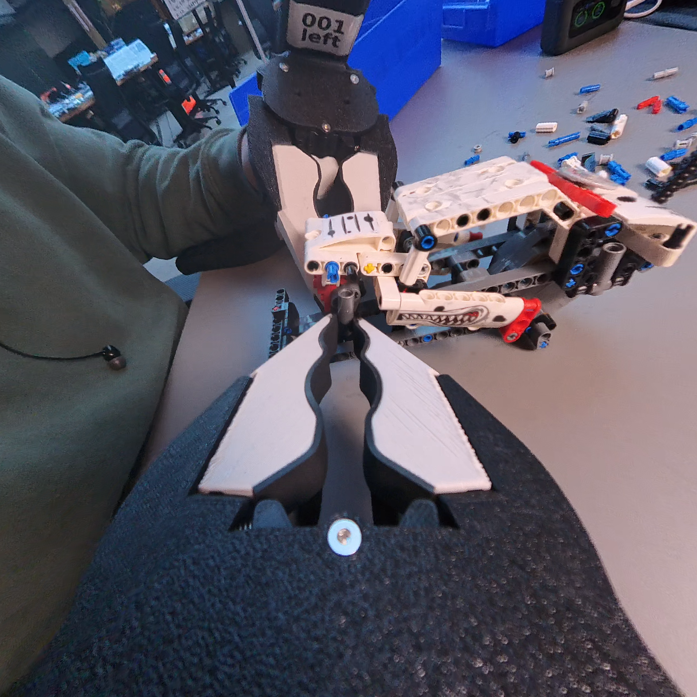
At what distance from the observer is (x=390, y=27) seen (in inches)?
14.06

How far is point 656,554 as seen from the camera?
11.3 cm

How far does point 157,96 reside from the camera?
343.2 cm

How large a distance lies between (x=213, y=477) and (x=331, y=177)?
0.202 meters

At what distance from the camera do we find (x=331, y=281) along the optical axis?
0.443ft

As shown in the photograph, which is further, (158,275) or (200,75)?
(200,75)

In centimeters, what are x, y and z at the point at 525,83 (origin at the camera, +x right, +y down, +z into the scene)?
(21.3, -31.9, 35.4)

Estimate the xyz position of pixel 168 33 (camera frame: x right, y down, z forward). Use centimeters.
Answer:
(-204.3, -357.1, 331.6)

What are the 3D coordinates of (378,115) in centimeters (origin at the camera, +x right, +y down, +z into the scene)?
(2.0, -15.4, 19.3)

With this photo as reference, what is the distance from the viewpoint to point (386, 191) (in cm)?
18.7

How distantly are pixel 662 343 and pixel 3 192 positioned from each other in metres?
0.446

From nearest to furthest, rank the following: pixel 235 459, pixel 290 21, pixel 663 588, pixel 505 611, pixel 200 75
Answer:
pixel 505 611
pixel 235 459
pixel 663 588
pixel 290 21
pixel 200 75

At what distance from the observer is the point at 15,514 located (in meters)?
0.159

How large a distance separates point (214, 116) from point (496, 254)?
5007mm

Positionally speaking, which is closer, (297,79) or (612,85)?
(297,79)

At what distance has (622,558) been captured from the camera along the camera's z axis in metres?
0.116

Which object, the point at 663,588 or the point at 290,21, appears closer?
the point at 663,588

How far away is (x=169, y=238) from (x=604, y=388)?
40.9 cm

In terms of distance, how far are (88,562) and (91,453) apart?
65mm

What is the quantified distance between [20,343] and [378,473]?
259 millimetres

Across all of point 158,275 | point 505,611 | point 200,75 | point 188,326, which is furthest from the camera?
point 200,75

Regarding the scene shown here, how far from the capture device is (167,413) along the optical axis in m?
0.249

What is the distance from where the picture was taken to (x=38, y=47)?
3.948 m
